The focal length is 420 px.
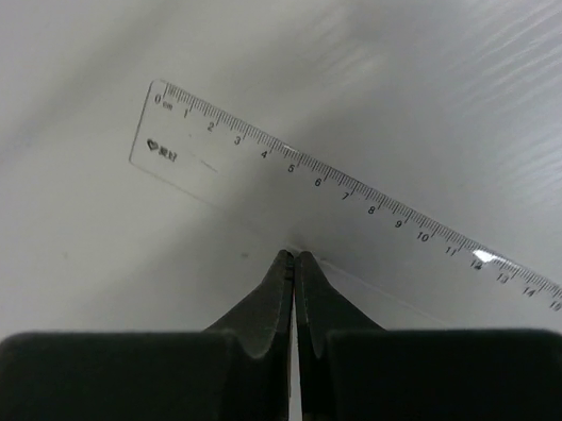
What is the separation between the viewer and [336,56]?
4.73 inches

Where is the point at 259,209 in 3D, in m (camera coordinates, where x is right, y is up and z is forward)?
(-0.007, 0.000, 0.147)

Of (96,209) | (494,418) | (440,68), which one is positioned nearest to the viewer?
(494,418)

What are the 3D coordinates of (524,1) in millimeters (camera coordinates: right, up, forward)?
(63, 54, 103)

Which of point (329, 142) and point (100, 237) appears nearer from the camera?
point (329, 142)

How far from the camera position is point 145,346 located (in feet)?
0.12

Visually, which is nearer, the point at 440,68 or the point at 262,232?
the point at 440,68

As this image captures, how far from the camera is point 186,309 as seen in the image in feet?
0.57

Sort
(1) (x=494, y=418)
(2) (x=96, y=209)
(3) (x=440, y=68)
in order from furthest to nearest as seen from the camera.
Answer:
(2) (x=96, y=209) → (3) (x=440, y=68) → (1) (x=494, y=418)

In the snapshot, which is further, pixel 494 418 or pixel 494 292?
pixel 494 292

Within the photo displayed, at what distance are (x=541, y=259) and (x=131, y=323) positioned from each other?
16.0 cm

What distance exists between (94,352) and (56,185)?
0.489ft

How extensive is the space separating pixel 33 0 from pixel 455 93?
0.447ft

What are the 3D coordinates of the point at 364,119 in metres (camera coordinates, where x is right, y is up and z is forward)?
(0.025, 0.028, 0.126)

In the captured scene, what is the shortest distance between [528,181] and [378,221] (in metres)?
0.05

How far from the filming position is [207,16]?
0.409 ft

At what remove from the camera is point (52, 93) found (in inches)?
5.84

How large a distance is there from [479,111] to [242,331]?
0.09 meters

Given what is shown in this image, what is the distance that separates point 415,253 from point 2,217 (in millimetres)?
165

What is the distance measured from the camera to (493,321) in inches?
5.59

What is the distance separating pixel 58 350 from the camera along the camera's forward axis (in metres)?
0.04

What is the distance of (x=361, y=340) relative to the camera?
3.4 cm

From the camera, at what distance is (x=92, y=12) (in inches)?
5.23
